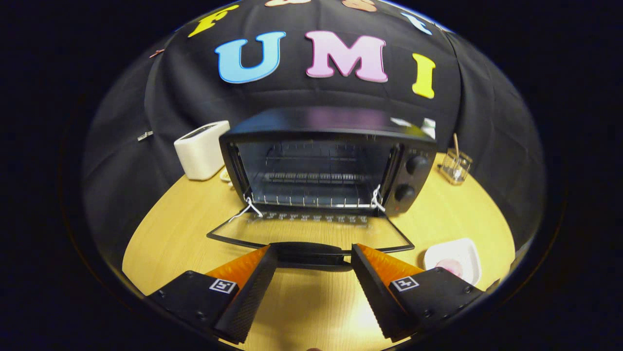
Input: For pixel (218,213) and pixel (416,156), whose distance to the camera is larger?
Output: Probably pixel (218,213).
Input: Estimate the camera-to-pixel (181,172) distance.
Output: Looks like 22.3 inches.
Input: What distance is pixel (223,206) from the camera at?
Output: The depth is 12.9 inches.
